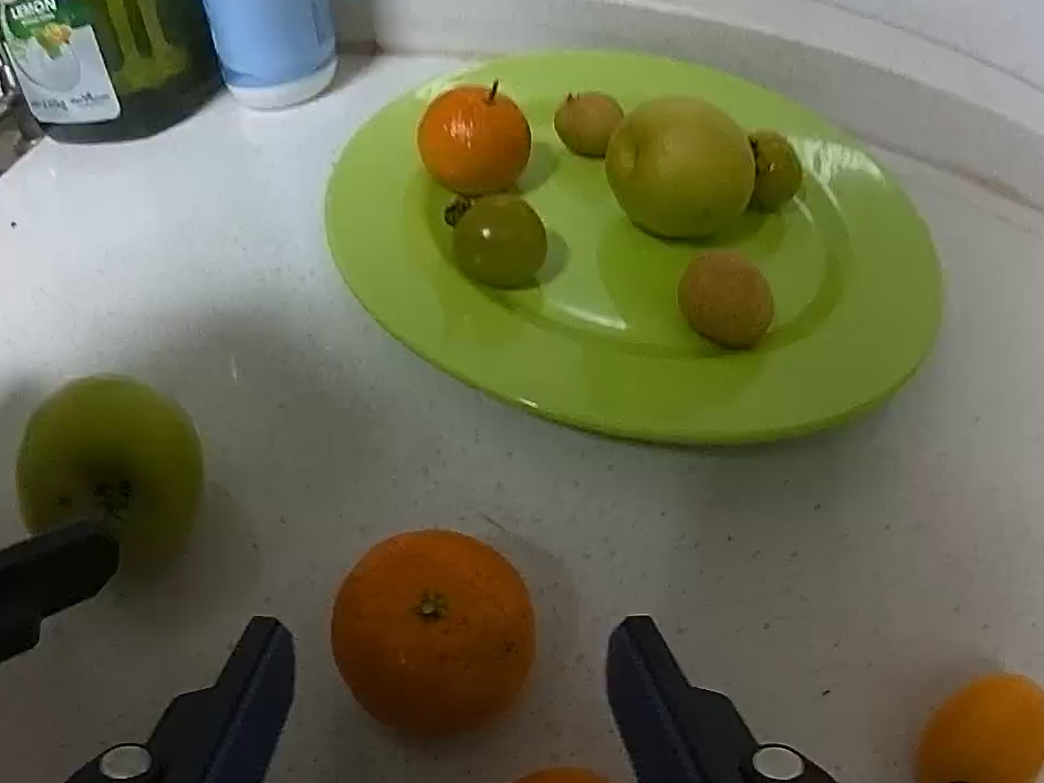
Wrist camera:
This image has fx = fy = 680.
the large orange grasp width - 4 cm
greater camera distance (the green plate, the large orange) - the green plate
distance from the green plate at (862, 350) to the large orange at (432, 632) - 15 cm
